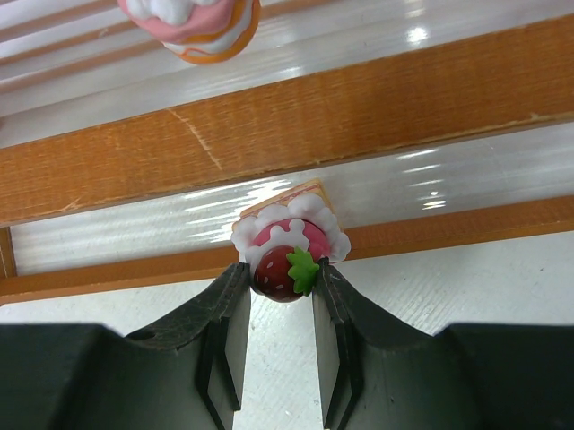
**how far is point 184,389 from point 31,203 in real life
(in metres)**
0.064 metres

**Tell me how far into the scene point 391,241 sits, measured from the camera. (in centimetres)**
20.3 centimetres

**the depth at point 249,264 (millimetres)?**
141 millimetres

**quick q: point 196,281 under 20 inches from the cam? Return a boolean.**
true

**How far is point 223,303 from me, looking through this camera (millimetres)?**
98 millimetres

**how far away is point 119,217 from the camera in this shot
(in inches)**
10.4 inches

